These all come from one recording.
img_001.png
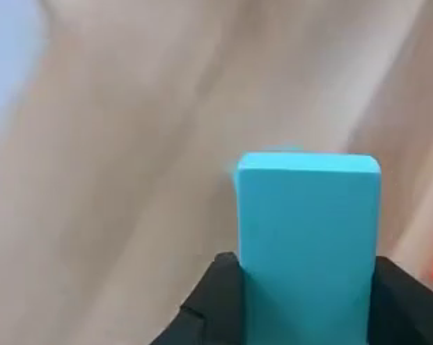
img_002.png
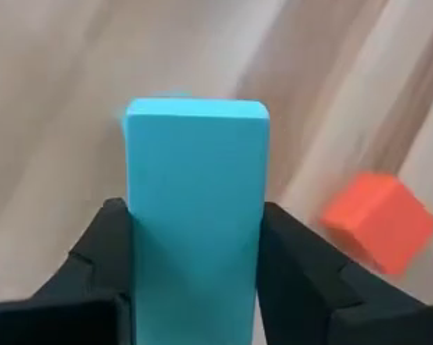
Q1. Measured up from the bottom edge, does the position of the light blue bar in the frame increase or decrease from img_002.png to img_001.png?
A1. Decrease.

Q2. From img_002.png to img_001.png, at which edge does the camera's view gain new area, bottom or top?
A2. Top.

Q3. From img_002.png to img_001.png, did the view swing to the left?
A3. Yes.

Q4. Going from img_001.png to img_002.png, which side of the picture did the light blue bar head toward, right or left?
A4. Left.

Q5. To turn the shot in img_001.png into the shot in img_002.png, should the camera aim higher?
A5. No.

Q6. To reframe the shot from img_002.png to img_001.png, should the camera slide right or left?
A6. Left.

